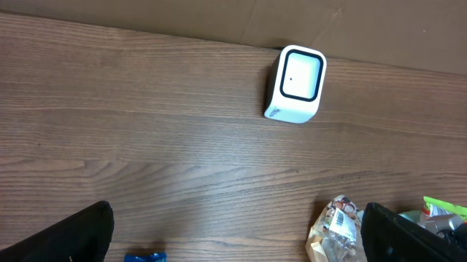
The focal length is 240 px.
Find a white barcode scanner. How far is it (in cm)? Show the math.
Position in the image: (295, 81)
Edge pixels: (287, 122), (302, 47)
Apparent size = √((302 − 287)² + (122 − 47)²) = 76 px
Physical size ≈ 13.8 cm
Distance from the camera = focal length × physical size / apparent size = 240 × 13.8 / 76 = 43.6 cm
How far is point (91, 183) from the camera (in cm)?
37.7
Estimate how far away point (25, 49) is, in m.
0.405
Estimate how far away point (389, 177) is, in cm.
49.6
